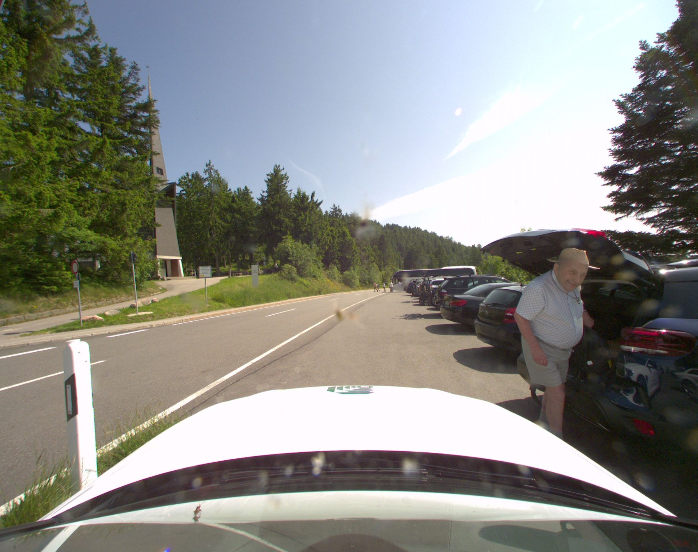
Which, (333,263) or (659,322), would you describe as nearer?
(659,322)

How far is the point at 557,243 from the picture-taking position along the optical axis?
2379mm

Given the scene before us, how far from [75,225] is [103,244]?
1654 mm

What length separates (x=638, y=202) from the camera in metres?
10.3

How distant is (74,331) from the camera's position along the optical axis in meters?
11.4

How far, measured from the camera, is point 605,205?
499 inches

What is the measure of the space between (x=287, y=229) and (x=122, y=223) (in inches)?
1373

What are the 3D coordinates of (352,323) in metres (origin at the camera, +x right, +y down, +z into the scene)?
(0.10, 1.68, 10.06)

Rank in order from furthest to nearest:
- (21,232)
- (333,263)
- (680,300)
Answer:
(333,263), (21,232), (680,300)

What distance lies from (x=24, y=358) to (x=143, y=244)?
1836 cm

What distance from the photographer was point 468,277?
1100 centimetres

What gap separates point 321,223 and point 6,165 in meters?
55.6

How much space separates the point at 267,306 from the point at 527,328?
21371mm

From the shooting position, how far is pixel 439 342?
6.75 m

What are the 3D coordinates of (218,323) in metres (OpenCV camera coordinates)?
(-5.46, 1.96, 11.66)

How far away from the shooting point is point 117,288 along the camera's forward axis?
2038cm

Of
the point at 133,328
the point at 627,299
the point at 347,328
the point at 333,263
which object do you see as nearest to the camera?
the point at 627,299

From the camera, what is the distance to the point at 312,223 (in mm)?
54129

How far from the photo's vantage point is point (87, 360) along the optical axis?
6.10 metres

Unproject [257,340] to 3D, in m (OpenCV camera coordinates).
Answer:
(-2.49, 1.74, 7.64)

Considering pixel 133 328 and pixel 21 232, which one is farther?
pixel 21 232

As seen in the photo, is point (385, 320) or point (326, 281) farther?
point (326, 281)

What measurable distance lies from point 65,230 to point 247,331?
45.6 feet
